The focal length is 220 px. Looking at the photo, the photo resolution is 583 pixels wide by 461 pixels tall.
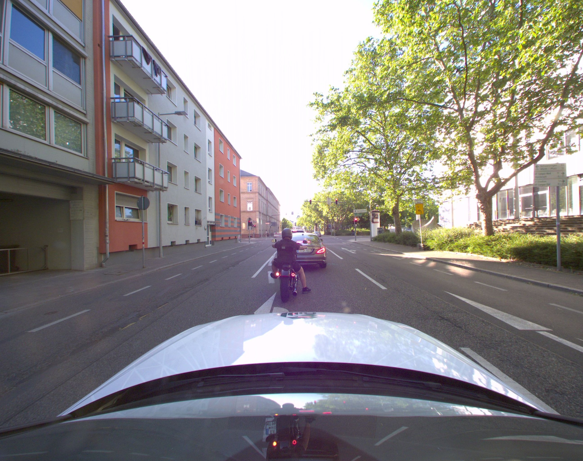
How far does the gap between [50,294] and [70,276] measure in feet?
8.11

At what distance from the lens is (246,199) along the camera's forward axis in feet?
160

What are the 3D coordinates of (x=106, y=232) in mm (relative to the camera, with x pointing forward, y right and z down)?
(9513, -8241, 135)

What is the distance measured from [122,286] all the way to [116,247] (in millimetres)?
4776

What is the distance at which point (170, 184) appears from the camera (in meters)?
14.6

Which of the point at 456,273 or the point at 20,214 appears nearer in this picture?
the point at 456,273

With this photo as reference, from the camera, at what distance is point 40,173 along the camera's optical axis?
7.32 metres

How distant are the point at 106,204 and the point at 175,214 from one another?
5.86m

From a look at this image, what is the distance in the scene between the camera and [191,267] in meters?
10.0

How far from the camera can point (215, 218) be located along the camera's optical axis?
73.2ft

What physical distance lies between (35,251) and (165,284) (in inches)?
281

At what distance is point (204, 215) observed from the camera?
64.9 ft

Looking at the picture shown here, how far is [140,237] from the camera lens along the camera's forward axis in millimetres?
11768

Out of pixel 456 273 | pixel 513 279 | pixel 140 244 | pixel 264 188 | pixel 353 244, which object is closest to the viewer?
pixel 513 279

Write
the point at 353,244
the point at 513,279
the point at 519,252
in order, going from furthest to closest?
1. the point at 353,244
2. the point at 519,252
3. the point at 513,279

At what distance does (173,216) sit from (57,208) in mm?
6443

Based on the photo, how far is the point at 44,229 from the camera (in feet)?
29.7

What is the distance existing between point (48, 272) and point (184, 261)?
4.98 metres

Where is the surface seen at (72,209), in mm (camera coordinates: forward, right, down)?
(8885, -9097, -787)

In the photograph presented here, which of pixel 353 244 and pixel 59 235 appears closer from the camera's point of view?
pixel 59 235

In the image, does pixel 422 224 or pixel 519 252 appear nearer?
pixel 519 252

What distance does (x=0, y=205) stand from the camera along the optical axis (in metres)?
9.07

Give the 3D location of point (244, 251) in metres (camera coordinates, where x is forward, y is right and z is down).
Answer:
(17.63, -4.12, 1.75)
